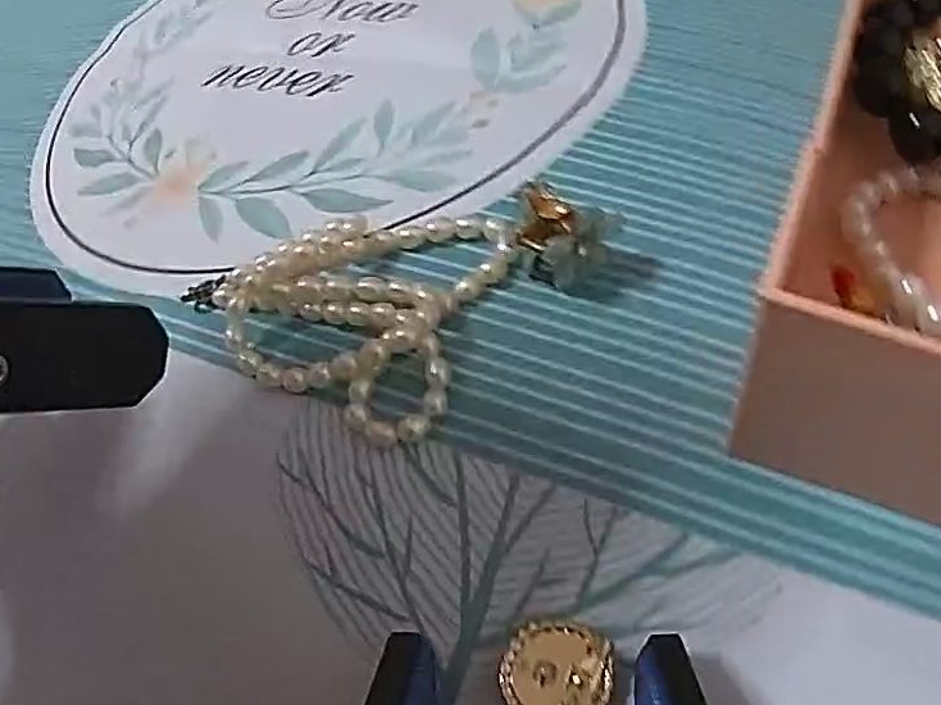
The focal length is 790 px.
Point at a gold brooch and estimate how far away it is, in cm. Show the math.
Pixel: (557, 673)
Edge pixels: (498, 678), (613, 678)
Span in the image = 613 − 498 = 115 px
Physical span ≈ 1.9 cm
Depth = focal length × physical span / span in the image = 790 × 1.9 / 115 = 13.1 cm
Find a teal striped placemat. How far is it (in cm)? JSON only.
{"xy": [607, 395], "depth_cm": 15.2}
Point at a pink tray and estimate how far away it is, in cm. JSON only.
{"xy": [863, 406], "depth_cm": 11.2}
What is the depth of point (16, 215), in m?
0.201
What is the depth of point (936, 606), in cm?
12.8
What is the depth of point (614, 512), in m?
0.142
